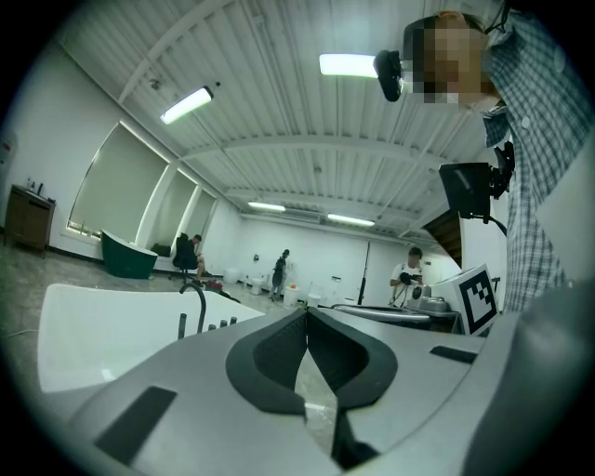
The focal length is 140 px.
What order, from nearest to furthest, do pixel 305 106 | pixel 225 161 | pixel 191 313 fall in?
1. pixel 191 313
2. pixel 305 106
3. pixel 225 161

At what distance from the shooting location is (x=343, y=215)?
3525mm

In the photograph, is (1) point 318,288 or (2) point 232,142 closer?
(2) point 232,142

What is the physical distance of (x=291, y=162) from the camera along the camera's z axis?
2.544m

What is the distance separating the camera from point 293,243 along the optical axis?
493.2 centimetres

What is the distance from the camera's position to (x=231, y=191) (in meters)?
4.107

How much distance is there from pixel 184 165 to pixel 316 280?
17.009 ft

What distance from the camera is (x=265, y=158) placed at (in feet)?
8.417

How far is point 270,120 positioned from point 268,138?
0.321 metres

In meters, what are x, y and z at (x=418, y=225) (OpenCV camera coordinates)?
(2.974, -0.298, 2.945)

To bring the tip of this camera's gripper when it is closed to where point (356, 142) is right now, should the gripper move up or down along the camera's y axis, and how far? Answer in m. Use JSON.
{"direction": "up", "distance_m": 1.361}

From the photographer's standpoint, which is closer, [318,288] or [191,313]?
[191,313]

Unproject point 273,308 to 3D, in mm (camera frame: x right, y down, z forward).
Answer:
(-720, 1869, 3424)

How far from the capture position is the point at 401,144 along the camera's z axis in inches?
59.37

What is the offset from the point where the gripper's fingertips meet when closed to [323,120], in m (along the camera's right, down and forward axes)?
(0.297, -1.626, 1.446)

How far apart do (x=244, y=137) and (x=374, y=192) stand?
2809mm

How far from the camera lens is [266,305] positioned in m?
3.480

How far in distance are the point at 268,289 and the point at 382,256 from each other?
406.5 centimetres

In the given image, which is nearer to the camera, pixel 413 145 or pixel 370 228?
pixel 413 145

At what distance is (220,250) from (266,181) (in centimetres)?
325.6

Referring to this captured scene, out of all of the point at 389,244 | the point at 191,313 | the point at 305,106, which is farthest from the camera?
the point at 389,244

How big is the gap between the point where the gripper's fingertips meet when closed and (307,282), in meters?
4.698

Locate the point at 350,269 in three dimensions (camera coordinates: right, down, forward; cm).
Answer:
(160.8, 105.6, 443.3)

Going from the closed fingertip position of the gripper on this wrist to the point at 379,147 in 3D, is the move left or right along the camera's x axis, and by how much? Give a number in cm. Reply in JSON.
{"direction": "right", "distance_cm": 105.9}

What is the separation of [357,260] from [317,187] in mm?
2759

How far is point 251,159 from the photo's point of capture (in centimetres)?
266.4

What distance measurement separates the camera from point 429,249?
396.6 cm
